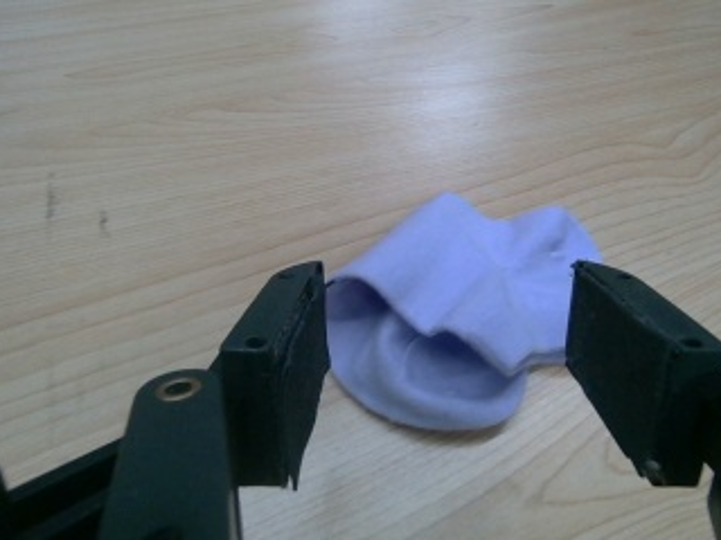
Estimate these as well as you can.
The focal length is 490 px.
**What's the range from the camera to point 397,381? Give it in inches. Answer in a sentence.**
It's 6.3 inches away.

**What distance separates point 257,250 from the camera? Give it in inches. Tell me briefly.**
Looks like 8.3 inches.

**How far into the scene is point 109,302, counting from the camera? Give it in inches. Answer in a sentence.**
The camera is 7.6 inches from point 109,302.

**Point 336,70 — depth? Give it in inches. Tell me briefly.**
Looks like 11.5 inches.

**How far is it from point 109,302 over to point 555,349? Give it in inches. Tell me briefly.**
Somewhere around 6.7 inches.

**Point 397,381 is how far from point 478,415? Give it in inches. Tell me briefly.**
About 1.1 inches.

**From this vantage point, how far off is point 555,349? Give it in inches. Answer in a sentence.**
It's about 6.9 inches away.

